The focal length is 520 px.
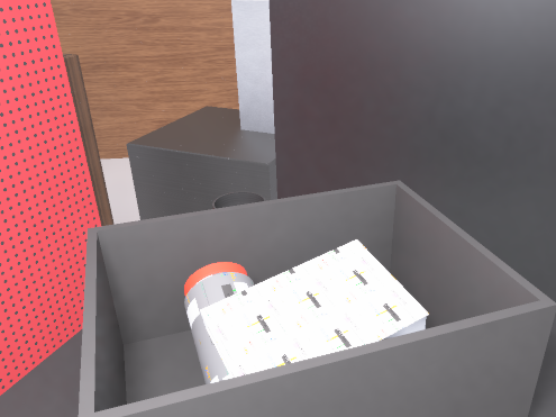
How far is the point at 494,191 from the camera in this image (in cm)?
103.1

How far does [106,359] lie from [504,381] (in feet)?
1.217

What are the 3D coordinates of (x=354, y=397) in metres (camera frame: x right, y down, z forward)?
(0.063, 0.156, 0.422)

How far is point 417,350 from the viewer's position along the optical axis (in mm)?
420

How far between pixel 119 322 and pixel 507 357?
45.7 centimetres

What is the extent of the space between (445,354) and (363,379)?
0.251 ft

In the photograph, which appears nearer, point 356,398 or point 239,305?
point 356,398

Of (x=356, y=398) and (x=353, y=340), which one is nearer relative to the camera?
(x=356, y=398)

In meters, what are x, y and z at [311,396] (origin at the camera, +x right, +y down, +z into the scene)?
(0.027, 0.148, 0.407)

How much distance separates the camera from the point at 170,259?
650 mm

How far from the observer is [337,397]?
0.417 metres

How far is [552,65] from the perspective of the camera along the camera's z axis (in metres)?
0.898

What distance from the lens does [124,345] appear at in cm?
68.1

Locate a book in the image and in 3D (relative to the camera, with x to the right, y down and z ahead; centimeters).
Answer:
(312,311), at (3.4, 10.0, 50.0)

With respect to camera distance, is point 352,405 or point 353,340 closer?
point 352,405

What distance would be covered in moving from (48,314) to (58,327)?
0.135ft

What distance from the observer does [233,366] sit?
463mm

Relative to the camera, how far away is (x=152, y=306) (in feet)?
2.200
